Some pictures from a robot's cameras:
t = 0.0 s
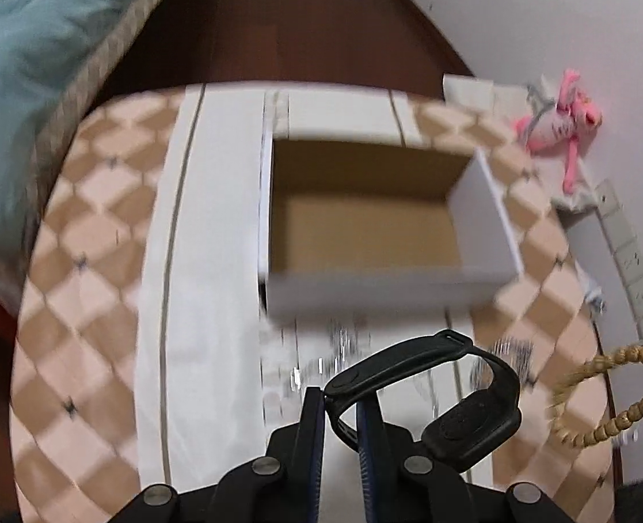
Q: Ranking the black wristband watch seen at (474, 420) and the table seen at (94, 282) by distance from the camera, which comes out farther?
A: Of the black wristband watch seen at (474, 420) and the table seen at (94, 282), the one farther from the camera is the table.
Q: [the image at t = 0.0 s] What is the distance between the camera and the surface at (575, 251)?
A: The surface at (575, 251) sits 0.79 m from the camera.
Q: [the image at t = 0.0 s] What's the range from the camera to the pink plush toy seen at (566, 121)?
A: From where the picture was taken, the pink plush toy seen at (566, 121) is about 0.68 m away.
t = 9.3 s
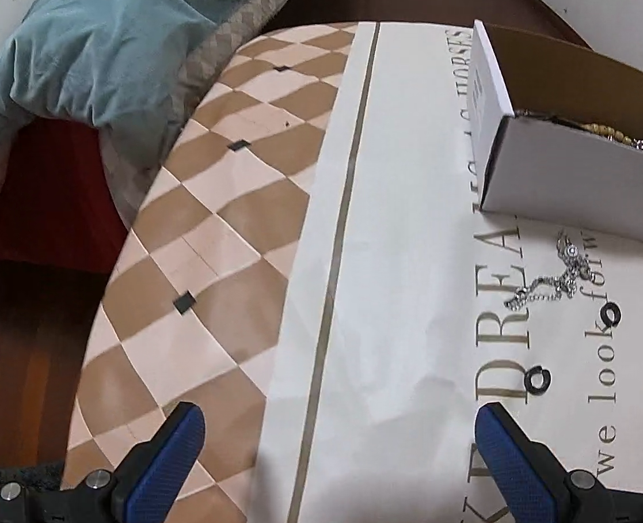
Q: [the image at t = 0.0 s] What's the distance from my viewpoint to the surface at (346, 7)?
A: The surface at (346, 7) appears at a camera distance of 1.49 m.
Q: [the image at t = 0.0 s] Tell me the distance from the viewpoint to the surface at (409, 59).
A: The camera's distance to the surface at (409, 59) comes out to 1.29 m.
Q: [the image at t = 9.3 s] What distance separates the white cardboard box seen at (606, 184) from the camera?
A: The range from the camera to the white cardboard box seen at (606, 184) is 0.14 m.
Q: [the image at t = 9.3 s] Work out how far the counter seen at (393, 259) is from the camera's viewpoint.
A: Along the camera's viewing axis, the counter seen at (393, 259) is 0.18 m out.
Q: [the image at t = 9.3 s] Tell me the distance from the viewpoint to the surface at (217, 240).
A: Judging by eye, the surface at (217, 240) is 0.21 m from the camera.
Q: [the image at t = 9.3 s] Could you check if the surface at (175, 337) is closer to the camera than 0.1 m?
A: No.
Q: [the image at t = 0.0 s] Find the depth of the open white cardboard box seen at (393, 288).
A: The open white cardboard box seen at (393, 288) is at a depth of 0.23 m.
